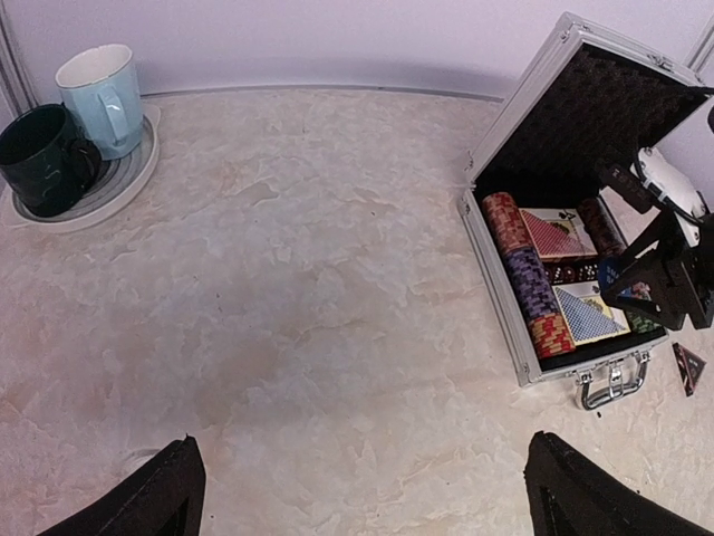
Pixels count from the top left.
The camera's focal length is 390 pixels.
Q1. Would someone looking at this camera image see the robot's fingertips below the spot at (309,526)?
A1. No

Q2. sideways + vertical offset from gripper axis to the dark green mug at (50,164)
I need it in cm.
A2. Left 28.0 centimetres, then up 5.2 centimetres

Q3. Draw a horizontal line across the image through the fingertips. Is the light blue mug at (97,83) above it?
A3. Yes

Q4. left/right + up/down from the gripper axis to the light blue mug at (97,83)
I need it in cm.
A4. Left 23.3 centimetres, then up 11.7 centimetres

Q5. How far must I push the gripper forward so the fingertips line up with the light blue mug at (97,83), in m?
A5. Approximately 0.256 metres

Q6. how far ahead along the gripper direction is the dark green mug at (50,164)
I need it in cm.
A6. Approximately 22.6 centimetres

